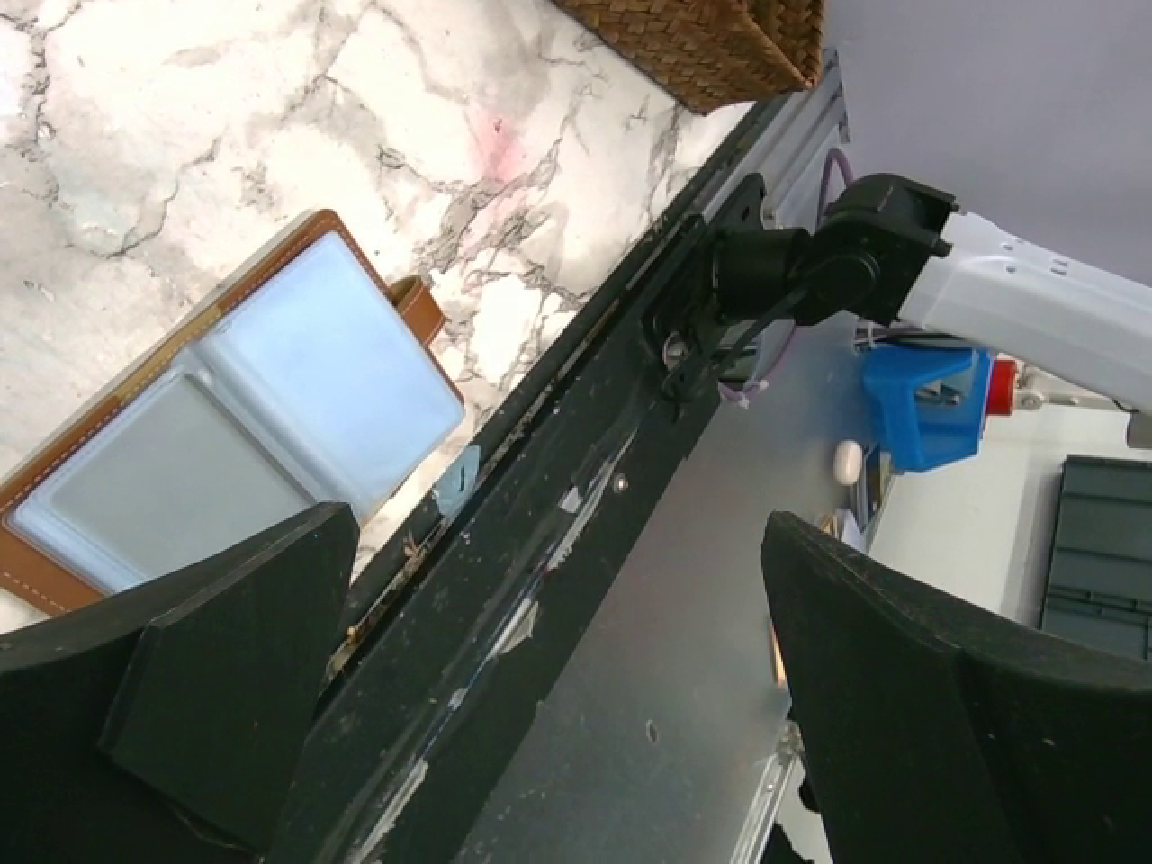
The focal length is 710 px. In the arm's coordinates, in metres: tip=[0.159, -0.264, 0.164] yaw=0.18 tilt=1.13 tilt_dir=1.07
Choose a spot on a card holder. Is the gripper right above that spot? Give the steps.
Card holder: pixel (297, 391)
Spot straight below the gripper: (226, 476)
Gap right in the image ~ 0.025 m
Gap up in the image ~ 0.028 m
Image right, in the arm's axes = (cos(yaw), sin(yaw)) = (cos(0.18), sin(0.18)) = (0.984, 0.179)
Image up, in the arm's axes = (-sin(yaw), cos(yaw)) = (-0.179, 0.984)
Move = gap right * image right + gap up * image up = 0.025 * (0.984, 0.179) + 0.028 * (-0.179, 0.984) = (0.020, 0.032) m
New position = tip + move = (0.159, -0.264) + (0.020, 0.032) = (0.179, -0.232) m
Distance to move = sqrt(0.020**2 + 0.032**2) = 0.038 m
Lined up (within 0.02 m)? 0.038 >= 0.02, so no
